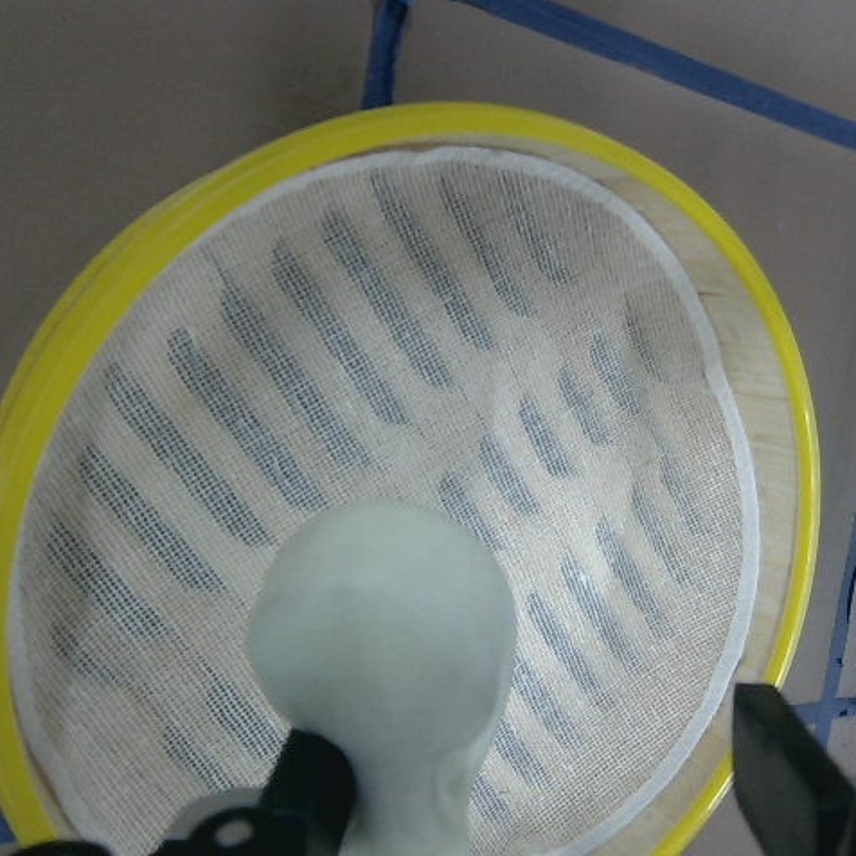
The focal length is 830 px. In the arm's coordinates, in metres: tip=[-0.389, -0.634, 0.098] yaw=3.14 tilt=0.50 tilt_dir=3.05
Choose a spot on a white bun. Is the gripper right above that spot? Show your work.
White bun: pixel (389, 668)
Where the gripper would land: (481, 681)
Offset right in the picture ≈ -0.022 m
Offset up in the picture ≈ 0.009 m
Picture right, in the arm's axes = (cos(yaw), sin(yaw)) = (cos(3.14), sin(3.14)) = (-1.000, 0.002)
Picture up, in the arm's axes = (-sin(yaw), cos(yaw)) = (-0.002, -1.000)
Move = offset right × picture right + offset up × picture up = -0.022 × (-1.000, 0.002) + 0.009 × (-0.002, -1.000) = (0.022, -0.009) m
Target = tip + move = (-0.389, -0.634) + (0.022, -0.009) = (-0.367, -0.643) m
Length of the move = √(0.022² + (-0.009)²) = 0.024 m
Lined up (within 0.02 m)? 0.024 ≥ 0.02, so no
